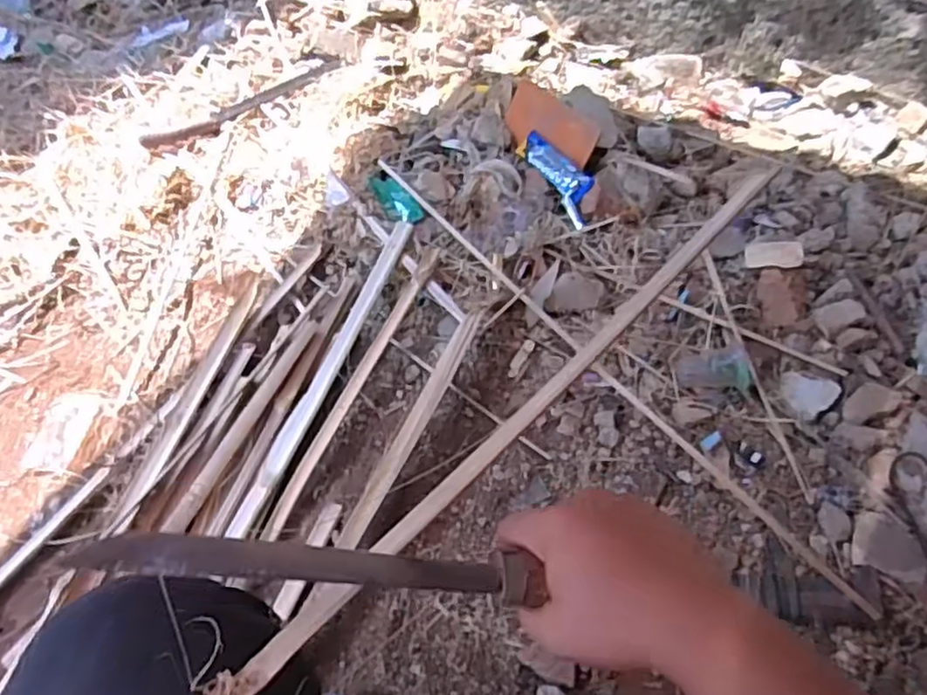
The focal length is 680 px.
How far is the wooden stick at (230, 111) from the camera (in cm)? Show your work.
Edge pixels: (142, 145), (340, 65)
Actual size ≈ 39.3 cm
Size in pixels = √((340 - 142)² + (145 - 65)²) = 214 px
Distance from the camera = focal length · actual size / size in pixels = 680 · 39.3 / 214 = 124.9 cm
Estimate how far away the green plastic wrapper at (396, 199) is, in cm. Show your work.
Edge pixels: (372, 177), (416, 223)
Actual size ≈ 10.5 cm
Size in pixels = √((416 - 372)² + (223 - 177)²) = 64 px
Distance from the camera = focal length · actual size / size in pixels = 680 · 10.5 / 64 = 111.6 cm
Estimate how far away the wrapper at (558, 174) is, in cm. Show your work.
Edge pixels: (526, 140), (584, 223)
Actual size ≈ 16.4 cm
Size in pixels = √((584 - 526)² + (223 - 140)²) = 101 px
Distance from the camera = focal length · actual size / size in pixels = 680 · 16.4 / 101 = 110.4 cm
